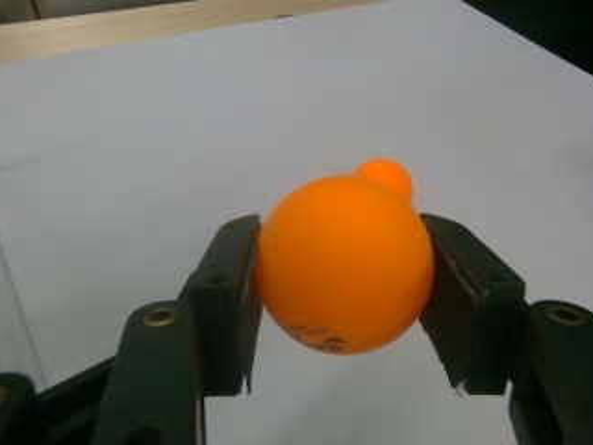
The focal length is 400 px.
Relative to the spot at (28,325), how far back does the spot at (232,182) sit?
Roughly 7.7 cm.
The spot at (112,127) and the spot at (245,63): distance?
Roughly 13.4 cm.
Report the depth value at the spot at (232,377).
Roughly 7.4 cm.
Depth reading at the spot at (112,127)?
Roughly 27.8 cm.
Who is nearer to the camera, the spot at (327,288) or the spot at (245,63)?
The spot at (327,288).
What is the distance between the spot at (65,216) and the spot at (232,377), measured point to point?
Roughly 19.5 cm.
How far do you reckon the spot at (28,325) is from the spot at (327,288)?
Roughly 17.8 cm.
